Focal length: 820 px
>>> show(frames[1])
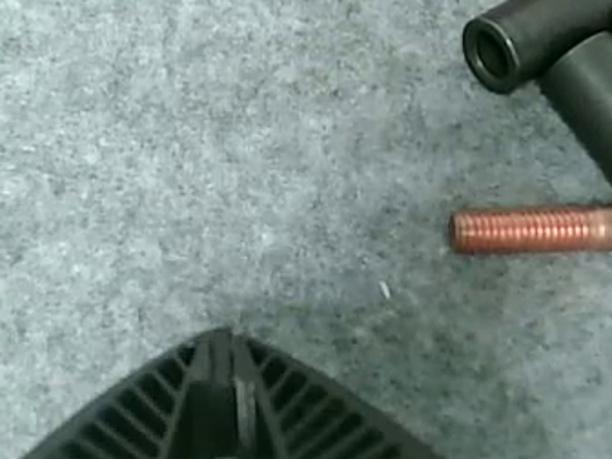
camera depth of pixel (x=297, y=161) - 177 mm
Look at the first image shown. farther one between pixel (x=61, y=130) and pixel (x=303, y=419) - pixel (x=61, y=130)
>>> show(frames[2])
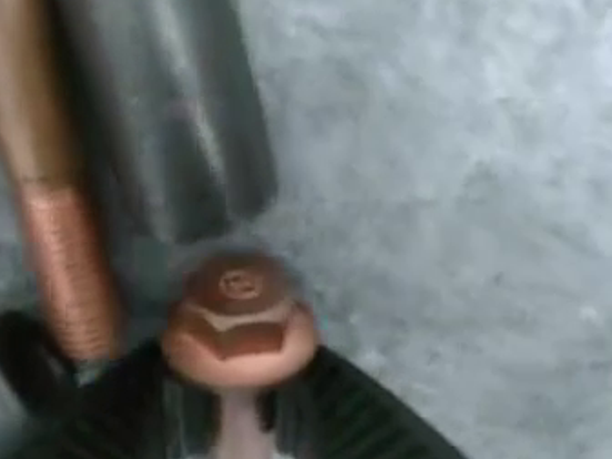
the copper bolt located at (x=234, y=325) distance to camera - 99 mm
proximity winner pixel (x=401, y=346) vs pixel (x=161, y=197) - pixel (x=161, y=197)
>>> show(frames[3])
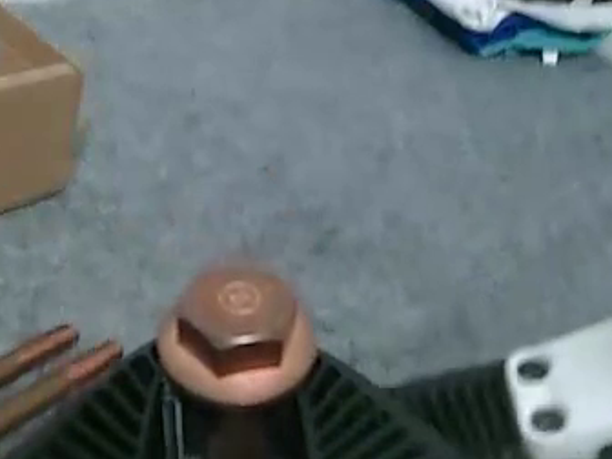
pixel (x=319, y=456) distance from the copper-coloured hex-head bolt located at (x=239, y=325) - 20 mm
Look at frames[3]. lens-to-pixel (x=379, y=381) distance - 351 mm
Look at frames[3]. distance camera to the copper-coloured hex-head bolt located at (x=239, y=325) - 110 mm
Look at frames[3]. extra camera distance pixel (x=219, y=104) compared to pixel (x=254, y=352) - 377 mm
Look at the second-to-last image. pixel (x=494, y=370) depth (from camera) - 131 mm
